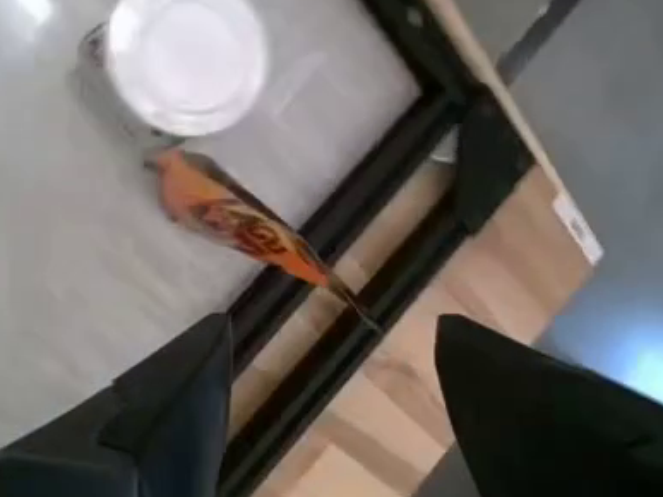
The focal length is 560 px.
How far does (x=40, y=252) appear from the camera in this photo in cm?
24.1

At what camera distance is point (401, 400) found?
352 mm

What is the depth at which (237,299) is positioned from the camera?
291 millimetres

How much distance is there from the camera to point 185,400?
0.246 feet

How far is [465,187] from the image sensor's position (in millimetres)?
305

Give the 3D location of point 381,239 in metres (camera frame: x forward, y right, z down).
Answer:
(0.306, 0.026, -0.005)

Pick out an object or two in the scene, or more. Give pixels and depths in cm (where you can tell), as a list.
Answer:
- jar (185, 50): 14.9 cm
- packet (252, 232)

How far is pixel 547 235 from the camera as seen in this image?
0.370m

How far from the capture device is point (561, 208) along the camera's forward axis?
1.218 ft

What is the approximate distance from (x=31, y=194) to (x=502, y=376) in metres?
0.219

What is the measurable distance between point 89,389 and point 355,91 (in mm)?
202

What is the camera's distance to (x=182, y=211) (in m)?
0.244

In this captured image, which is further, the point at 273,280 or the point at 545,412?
the point at 273,280

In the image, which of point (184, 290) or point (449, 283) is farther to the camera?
point (449, 283)

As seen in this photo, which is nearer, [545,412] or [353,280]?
[545,412]

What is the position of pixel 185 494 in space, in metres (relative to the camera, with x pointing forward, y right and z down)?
(0.077, -0.021, 0.035)

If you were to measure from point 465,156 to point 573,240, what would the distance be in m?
0.129

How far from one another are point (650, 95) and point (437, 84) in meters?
1.393
